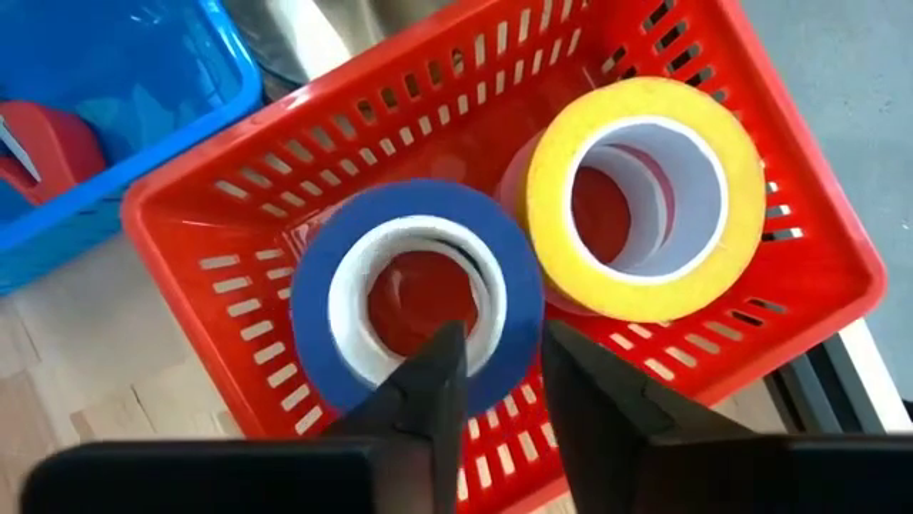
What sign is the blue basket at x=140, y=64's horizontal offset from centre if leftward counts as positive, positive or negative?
Positive.
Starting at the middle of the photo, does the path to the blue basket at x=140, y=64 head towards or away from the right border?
Away from.
